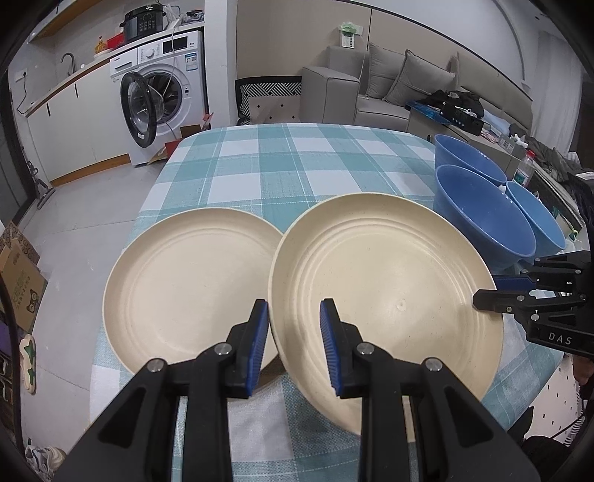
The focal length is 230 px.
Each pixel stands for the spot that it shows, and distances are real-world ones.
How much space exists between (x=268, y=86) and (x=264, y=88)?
4.0 centimetres

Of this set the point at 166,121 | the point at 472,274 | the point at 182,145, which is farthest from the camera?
the point at 166,121

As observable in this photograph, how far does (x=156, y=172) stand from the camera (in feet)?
3.974

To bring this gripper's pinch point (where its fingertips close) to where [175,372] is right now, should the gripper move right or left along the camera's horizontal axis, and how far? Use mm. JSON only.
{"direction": "left", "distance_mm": 45}

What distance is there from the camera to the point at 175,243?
235 millimetres

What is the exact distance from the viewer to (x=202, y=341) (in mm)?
172

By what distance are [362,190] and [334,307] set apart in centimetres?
26.6

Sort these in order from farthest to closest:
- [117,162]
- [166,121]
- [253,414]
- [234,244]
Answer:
[117,162] > [166,121] > [234,244] > [253,414]

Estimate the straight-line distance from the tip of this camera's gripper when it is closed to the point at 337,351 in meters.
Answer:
0.054

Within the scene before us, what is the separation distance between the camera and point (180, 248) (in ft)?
0.764

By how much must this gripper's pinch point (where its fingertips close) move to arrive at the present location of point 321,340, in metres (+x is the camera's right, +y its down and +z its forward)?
(0.017, 0.025, 0.005)

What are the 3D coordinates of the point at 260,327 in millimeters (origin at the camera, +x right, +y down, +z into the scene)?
(-16, 36, 96)

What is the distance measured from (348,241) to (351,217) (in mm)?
24

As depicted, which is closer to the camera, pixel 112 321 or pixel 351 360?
pixel 351 360

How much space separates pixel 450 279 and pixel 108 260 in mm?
1140

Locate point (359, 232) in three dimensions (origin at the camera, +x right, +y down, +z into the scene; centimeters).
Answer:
(5.6, -1.3, 19.3)

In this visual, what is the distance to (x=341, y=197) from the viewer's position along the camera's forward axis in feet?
0.615

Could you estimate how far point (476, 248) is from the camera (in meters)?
0.181

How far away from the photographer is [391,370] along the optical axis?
0.064 m

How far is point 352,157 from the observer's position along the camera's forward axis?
41.4 cm

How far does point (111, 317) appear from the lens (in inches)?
6.07

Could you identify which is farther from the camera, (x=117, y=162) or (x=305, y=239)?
(x=117, y=162)

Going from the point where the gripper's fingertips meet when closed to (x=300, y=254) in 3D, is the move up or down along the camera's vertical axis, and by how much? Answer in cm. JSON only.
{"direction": "up", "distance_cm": 2.9}

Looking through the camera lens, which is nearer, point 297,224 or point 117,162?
point 297,224

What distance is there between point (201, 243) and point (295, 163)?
0.741 feet

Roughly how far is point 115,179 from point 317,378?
176.2cm

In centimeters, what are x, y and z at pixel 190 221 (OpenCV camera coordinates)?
(-12.3, -2.9, 24.5)
